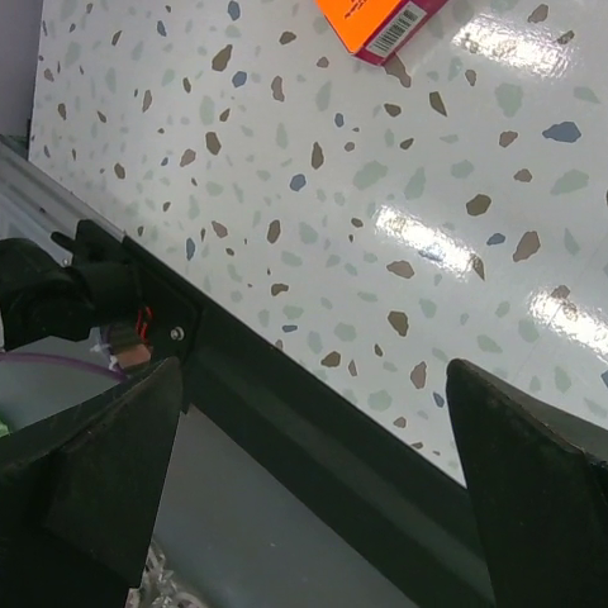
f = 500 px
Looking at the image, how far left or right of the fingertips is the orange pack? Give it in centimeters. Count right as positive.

3.4

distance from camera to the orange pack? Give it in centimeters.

28.6

